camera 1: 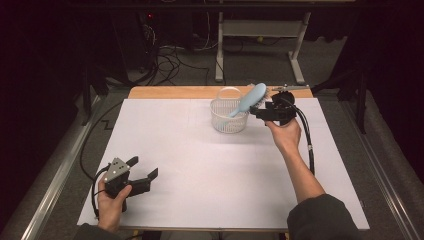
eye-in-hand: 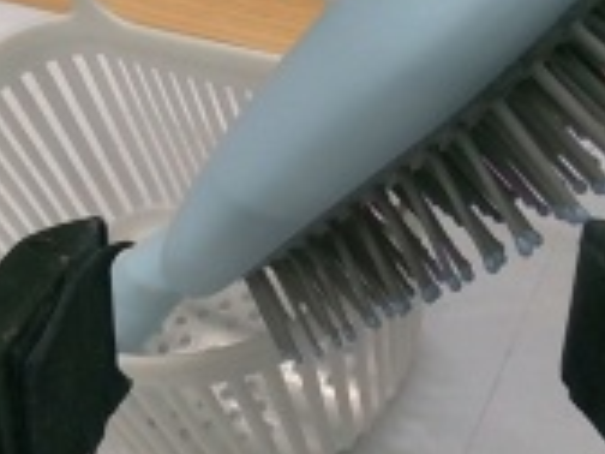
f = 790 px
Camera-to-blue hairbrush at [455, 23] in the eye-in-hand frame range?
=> Around 8.4cm
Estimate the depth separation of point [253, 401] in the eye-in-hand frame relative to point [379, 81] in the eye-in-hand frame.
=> Around 8.5cm
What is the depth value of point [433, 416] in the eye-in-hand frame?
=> Around 23.6cm
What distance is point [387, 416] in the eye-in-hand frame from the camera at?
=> Around 23.8cm
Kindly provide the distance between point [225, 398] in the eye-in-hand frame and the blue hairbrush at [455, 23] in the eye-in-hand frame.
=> Around 11.1cm
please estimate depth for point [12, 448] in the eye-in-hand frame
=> Around 7.2cm
